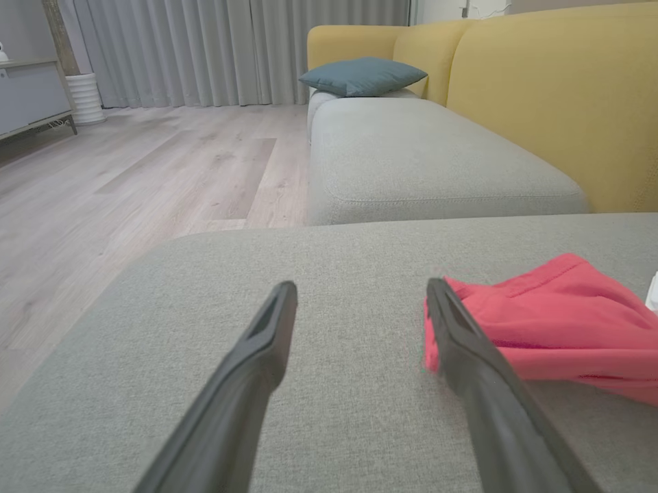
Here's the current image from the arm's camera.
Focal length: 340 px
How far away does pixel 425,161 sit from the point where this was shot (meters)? 0.69
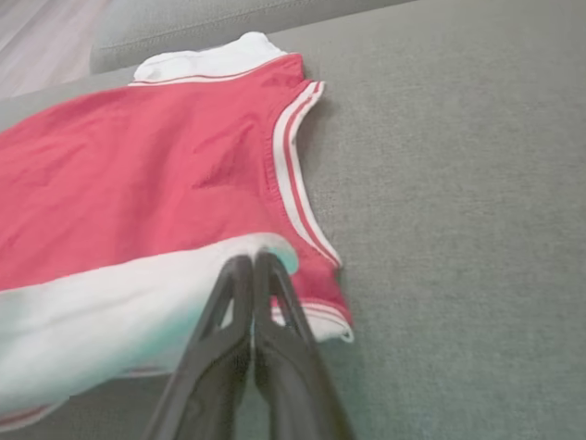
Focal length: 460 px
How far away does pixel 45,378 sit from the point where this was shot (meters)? 0.14
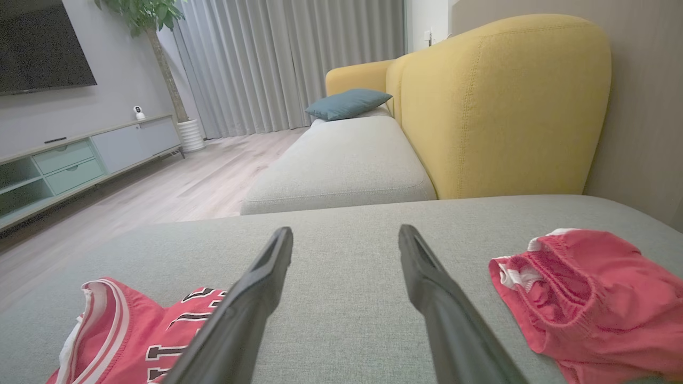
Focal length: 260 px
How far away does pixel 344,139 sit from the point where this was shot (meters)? 1.11
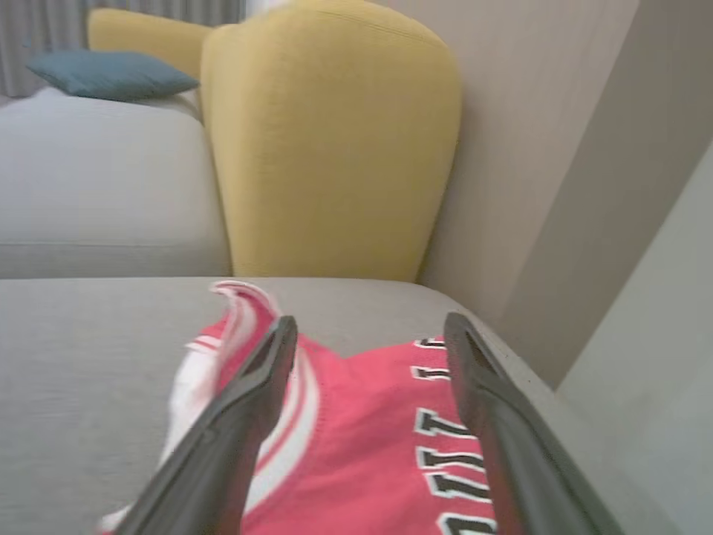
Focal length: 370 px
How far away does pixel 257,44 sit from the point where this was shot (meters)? 0.48
